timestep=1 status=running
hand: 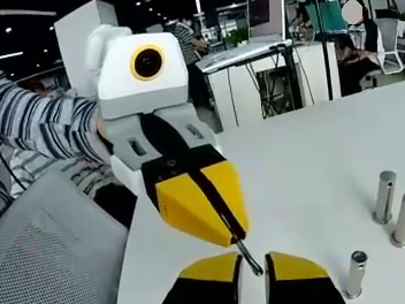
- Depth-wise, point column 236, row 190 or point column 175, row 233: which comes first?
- point column 236, row 190
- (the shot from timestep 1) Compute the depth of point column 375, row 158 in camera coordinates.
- about 323 millimetres
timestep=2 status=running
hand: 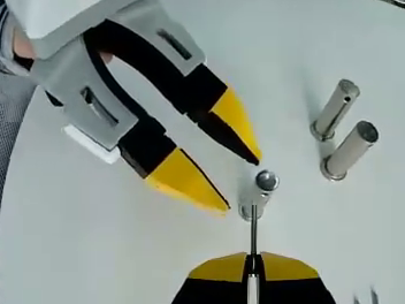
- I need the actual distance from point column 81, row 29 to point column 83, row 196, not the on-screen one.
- about 140 millimetres
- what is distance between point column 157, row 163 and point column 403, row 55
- about 444 millimetres
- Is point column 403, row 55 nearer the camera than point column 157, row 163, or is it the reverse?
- point column 157, row 163
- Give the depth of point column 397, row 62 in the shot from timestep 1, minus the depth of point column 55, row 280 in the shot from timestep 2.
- 1642 millimetres
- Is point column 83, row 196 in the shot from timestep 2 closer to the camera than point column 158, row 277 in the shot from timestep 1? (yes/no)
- yes
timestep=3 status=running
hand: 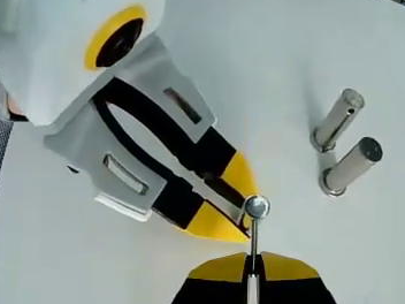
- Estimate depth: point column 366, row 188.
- about 180 millimetres
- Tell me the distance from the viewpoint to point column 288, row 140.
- about 205 millimetres
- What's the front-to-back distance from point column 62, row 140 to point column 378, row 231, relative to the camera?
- about 60 millimetres
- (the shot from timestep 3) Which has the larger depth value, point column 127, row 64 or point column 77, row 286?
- point column 77, row 286
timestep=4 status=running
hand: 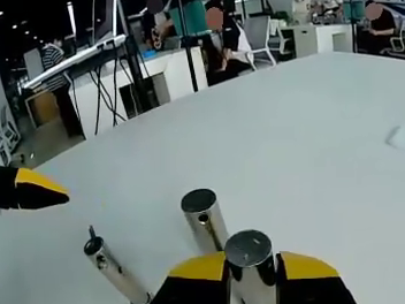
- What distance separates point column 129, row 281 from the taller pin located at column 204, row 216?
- about 65 millimetres
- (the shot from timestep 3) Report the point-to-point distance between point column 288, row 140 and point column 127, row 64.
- about 149 millimetres
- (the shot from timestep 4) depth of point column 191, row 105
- about 487 millimetres
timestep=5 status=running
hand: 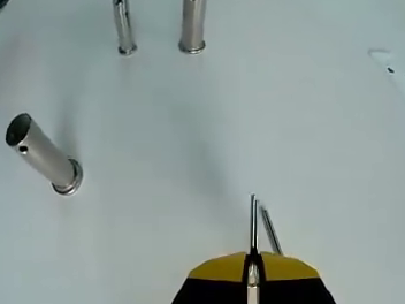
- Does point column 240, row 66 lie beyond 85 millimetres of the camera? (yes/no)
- yes
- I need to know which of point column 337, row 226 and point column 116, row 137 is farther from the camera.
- point column 116, row 137
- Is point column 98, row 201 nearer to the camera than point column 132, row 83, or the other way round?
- point column 98, row 201
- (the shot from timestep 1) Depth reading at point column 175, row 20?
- about 4507 millimetres
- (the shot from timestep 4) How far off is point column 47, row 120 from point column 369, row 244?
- about 5309 millimetres
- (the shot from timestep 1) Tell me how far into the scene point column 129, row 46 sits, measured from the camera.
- about 159 millimetres
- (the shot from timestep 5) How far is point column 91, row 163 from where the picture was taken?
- about 162 millimetres
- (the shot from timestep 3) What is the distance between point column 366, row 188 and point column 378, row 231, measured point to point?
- about 42 millimetres
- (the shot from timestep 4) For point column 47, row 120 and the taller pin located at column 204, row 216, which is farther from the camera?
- point column 47, row 120
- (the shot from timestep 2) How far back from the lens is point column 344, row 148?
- about 161 millimetres
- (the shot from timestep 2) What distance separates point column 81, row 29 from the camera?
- about 98 millimetres
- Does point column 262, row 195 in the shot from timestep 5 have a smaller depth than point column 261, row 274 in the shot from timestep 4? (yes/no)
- no
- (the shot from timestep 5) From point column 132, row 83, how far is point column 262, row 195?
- about 138 millimetres
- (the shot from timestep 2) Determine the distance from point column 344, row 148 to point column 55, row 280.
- about 256 millimetres
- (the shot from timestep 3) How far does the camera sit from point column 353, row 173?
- about 144 millimetres
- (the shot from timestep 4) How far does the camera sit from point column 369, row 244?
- about 131 millimetres
